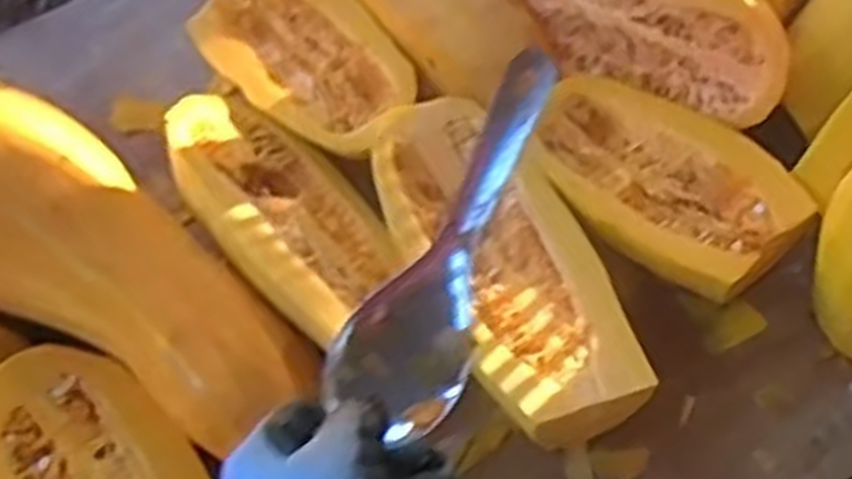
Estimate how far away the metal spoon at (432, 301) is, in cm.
51.7
